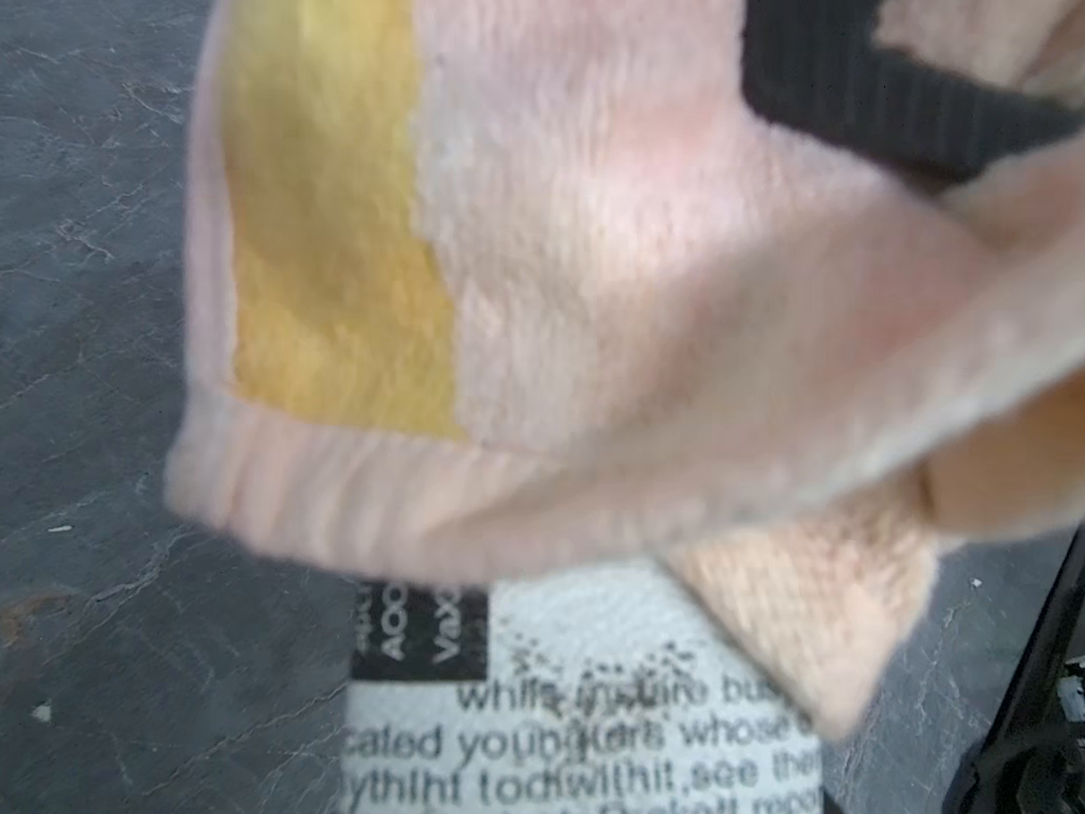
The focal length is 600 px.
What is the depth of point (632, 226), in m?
0.067
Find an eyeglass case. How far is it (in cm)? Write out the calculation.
Location: (575, 792)
Edges: (341, 773), (820, 773)
Size in pixels = 820 - 341 = 479 px
Physical size ≈ 5.7 cm
Distance = focal length · physical size / size in pixels = 600 · 5.7 / 479 = 7.1 cm
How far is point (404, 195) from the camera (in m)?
0.065
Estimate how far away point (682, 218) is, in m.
0.069
